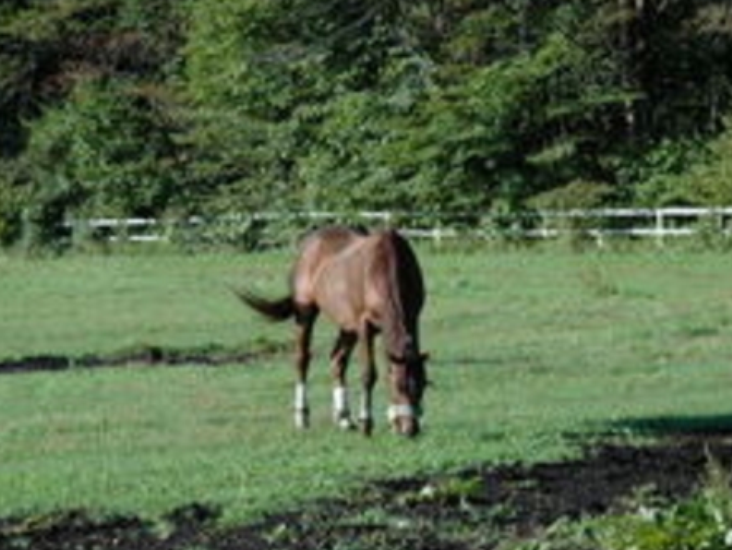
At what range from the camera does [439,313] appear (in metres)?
59.3

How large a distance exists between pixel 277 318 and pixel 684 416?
5.14 metres

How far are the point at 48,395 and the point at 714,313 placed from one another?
17093 mm

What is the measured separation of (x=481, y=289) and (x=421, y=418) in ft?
112

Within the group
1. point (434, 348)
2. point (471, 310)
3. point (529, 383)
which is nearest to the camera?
point (529, 383)

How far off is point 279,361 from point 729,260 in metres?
29.8

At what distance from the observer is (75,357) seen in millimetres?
50583

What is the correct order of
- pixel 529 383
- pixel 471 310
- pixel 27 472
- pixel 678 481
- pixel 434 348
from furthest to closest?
pixel 471 310, pixel 434 348, pixel 529 383, pixel 27 472, pixel 678 481

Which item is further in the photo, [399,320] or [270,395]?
[270,395]

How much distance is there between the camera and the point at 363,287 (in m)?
32.4

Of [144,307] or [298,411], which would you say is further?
[144,307]

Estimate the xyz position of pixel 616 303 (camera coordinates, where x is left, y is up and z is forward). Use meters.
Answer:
(-4.08, -0.47, 60.57)

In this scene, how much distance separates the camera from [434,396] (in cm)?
3859

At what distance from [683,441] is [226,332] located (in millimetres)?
26684

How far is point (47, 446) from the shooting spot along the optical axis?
33020 mm

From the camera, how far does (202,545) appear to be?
21.5 m

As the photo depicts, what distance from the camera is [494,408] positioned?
3615 centimetres

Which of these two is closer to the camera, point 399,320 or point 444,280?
point 399,320

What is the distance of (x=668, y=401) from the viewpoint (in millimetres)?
36498

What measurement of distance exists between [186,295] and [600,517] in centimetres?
5013

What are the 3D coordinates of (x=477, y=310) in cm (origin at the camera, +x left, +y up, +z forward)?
(-180, -57, 5988)

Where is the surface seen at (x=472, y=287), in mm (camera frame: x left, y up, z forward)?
(-1973, -229, 68877)

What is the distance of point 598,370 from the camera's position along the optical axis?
4331 centimetres
